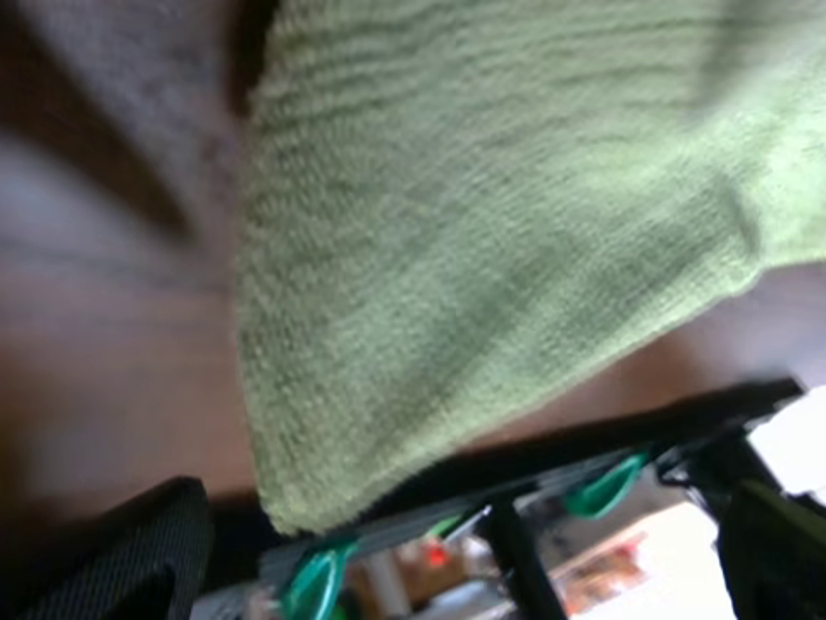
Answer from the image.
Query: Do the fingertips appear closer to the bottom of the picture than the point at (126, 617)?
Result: no
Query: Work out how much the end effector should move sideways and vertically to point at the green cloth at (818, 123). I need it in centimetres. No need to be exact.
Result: 10 centimeters to the right, 5 centimeters up
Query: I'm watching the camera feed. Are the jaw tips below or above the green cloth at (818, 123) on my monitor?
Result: below
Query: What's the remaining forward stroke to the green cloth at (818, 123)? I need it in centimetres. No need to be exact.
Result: 10 centimeters
